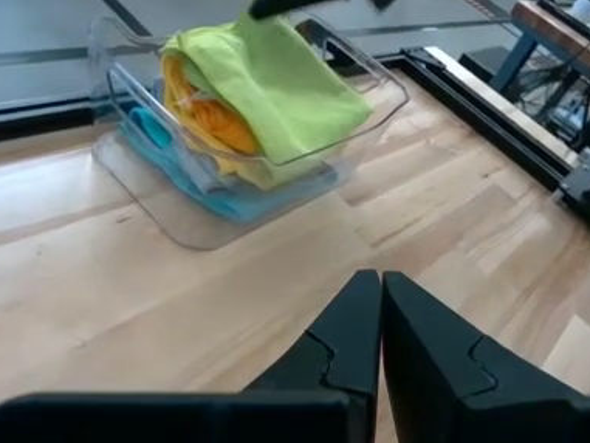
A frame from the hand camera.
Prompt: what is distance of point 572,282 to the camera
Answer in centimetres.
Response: Estimated at 53.0 centimetres.

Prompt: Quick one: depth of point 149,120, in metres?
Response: That's 0.424 metres.

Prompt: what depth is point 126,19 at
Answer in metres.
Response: Looks like 2.367 metres.

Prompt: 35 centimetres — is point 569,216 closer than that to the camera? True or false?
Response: False

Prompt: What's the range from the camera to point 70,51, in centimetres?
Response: About 207.5 centimetres.

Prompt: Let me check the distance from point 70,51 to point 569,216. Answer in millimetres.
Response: Somewhere around 2027 millimetres.

